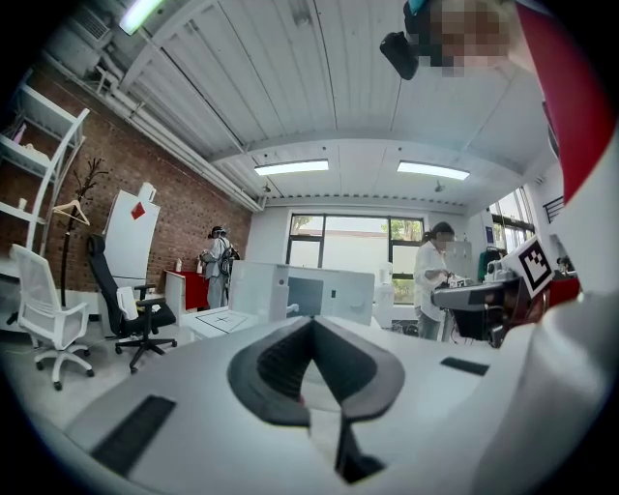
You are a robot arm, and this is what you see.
(1) The spot at [196, 173] or the spot at [406, 210]: which one is nearer the camera?
Solution: spot at [196, 173]
(2) How far is the spot at [376, 295] from me, looking through this camera (feet)?
Solution: 8.5
(3) Estimate depth: the spot at [346, 284]. [feet]
Solution: 1.2
(4) Camera-to-spot at [384, 316] range (feet)?
Solution: 8.1
(5) The spot at [279, 288] and the spot at [432, 176]: which is further from the camera?
Solution: spot at [432, 176]
